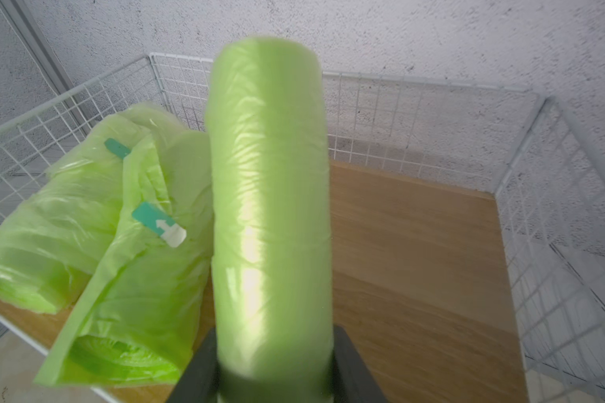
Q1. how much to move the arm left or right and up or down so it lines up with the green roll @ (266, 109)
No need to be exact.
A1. left: 0 centimetres, up: 7 centimetres

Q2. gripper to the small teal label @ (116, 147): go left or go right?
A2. left

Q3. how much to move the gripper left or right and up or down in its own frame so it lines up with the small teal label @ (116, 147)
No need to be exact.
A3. left: 11 centimetres, up: 3 centimetres

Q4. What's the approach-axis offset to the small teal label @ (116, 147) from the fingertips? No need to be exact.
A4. 10 centimetres

